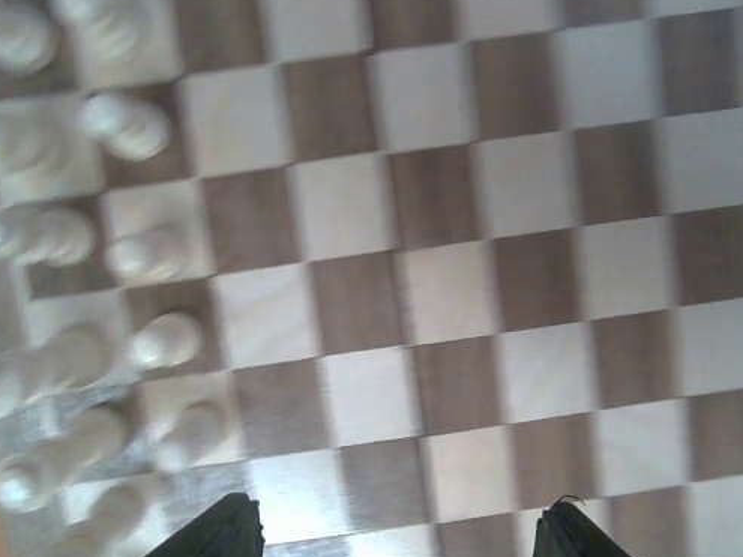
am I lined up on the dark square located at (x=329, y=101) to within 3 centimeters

no

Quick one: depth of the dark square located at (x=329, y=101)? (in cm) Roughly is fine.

18 centimeters

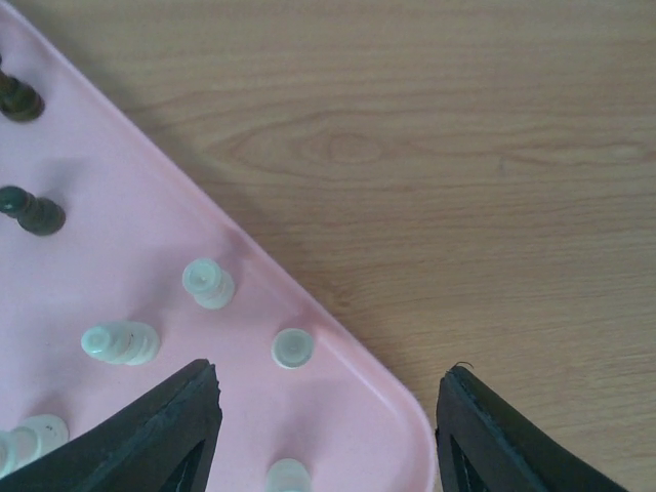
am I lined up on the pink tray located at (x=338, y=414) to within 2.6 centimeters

no

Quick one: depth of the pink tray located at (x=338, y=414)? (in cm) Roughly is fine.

16 centimeters

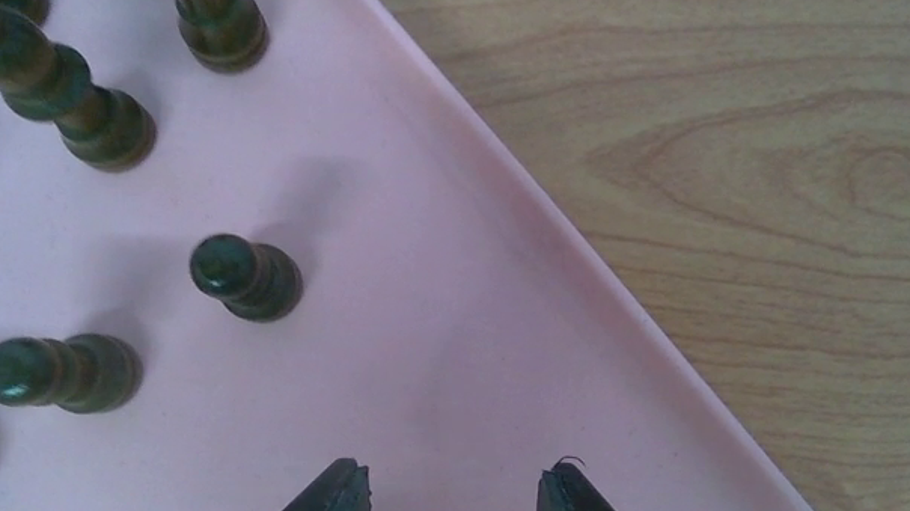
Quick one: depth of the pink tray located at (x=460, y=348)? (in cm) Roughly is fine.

12 centimeters

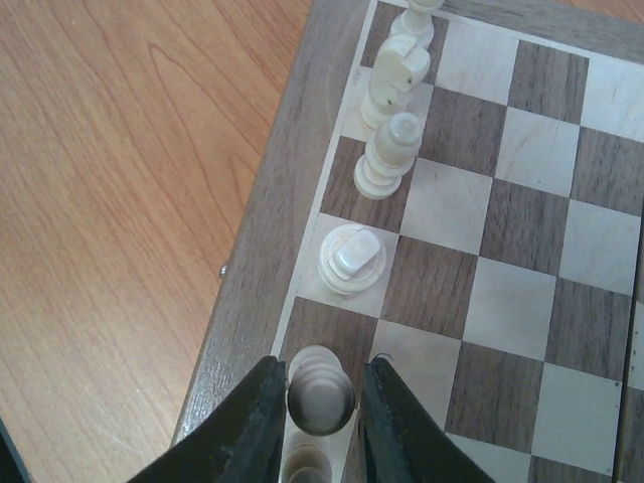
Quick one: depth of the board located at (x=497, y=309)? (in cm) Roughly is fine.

14 centimeters

